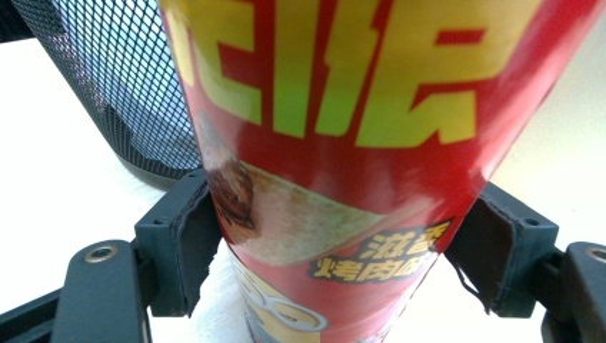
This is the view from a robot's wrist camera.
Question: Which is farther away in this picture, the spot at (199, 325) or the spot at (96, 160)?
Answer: The spot at (96, 160).

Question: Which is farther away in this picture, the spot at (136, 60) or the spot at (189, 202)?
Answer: The spot at (136, 60).

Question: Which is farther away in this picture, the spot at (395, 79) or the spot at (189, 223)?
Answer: The spot at (189, 223).

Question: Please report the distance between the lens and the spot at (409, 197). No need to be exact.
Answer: About 36 mm.

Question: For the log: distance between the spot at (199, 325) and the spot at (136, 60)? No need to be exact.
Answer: About 122 mm.

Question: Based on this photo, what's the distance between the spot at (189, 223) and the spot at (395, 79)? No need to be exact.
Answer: About 61 mm.

